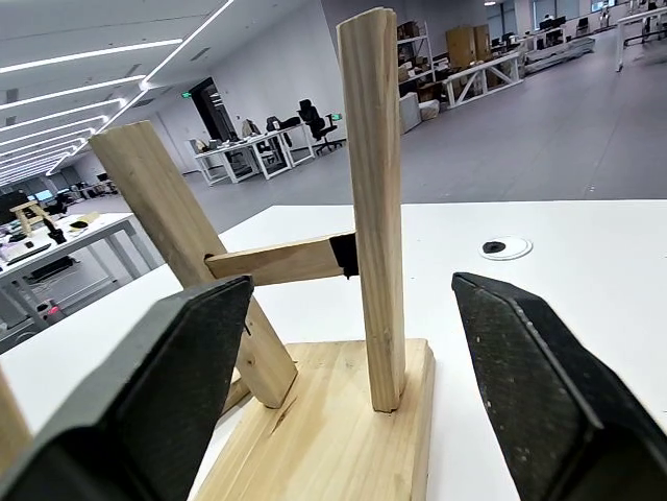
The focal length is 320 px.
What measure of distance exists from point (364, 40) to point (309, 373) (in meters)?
0.224

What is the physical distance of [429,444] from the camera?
206 mm

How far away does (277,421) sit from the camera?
226 mm

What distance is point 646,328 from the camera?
0.227 meters

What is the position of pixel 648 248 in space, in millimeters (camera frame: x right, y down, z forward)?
(282, -15, 293)

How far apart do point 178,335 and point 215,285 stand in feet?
0.079

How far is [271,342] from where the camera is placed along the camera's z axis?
0.757 feet

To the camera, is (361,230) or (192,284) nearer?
(361,230)

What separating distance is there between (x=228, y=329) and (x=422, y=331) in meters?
0.241

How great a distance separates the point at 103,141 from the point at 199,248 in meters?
0.074

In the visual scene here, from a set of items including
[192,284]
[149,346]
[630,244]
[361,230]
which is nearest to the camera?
[149,346]

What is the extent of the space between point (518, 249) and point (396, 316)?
25.1cm

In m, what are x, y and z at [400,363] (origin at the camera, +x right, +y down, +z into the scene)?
(0.034, 0.062, 0.198)

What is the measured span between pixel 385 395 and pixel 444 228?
32.0 centimetres

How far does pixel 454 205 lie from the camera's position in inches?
20.27

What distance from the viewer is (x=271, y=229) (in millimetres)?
717

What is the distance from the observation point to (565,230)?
36.2cm

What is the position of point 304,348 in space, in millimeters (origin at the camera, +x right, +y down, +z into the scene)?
(-38, 75, 284)

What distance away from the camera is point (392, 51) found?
12.8 centimetres

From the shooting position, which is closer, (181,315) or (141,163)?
(181,315)

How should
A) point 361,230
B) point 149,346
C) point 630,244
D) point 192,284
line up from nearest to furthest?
point 149,346 → point 361,230 → point 192,284 → point 630,244

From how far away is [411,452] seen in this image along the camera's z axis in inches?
6.96

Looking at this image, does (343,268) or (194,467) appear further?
(343,268)
